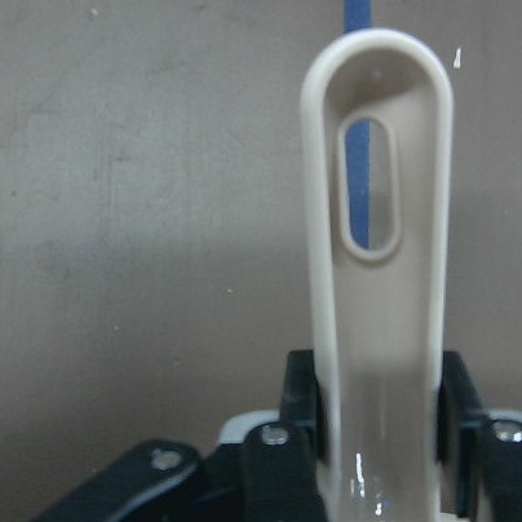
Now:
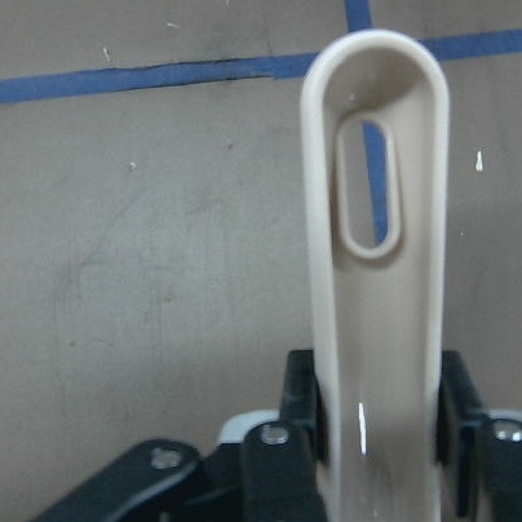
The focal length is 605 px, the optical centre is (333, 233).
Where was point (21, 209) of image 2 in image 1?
out of view
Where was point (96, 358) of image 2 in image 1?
[38, 211]
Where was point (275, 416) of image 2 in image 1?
on the gripper
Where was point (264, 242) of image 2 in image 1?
[228, 112]
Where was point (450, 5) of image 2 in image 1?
out of view
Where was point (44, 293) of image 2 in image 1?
out of view
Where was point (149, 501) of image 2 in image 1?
on the gripper
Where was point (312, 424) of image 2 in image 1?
on the gripper
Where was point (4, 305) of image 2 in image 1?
out of view
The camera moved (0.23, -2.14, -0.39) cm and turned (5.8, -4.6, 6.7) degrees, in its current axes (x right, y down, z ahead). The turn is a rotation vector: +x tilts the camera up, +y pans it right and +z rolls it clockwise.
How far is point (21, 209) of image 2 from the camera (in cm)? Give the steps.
Same point in image 1: out of view, so can't triangulate
Estimated depth ≈ 23.6 cm
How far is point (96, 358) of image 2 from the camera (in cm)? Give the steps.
Same point in image 1: (38, 211)
Lens distortion: small
Corrected for the turn = (38, 211) rotated by (-5.8, 4.6, -6.7) degrees = (98, 303)
Shift in y = 303 - 358 = -55 px
Pixels from centre = 303 - 233 = 70 px
Depth = (focal length * move down - pixels from centre * move ahead) / shift = (605 * (-2.14) - 70 * (-0.39)) / (-55) = (-1294.7 - (-27.3)) / (-55) = -1267.4 / (-55) = 23.0 cm
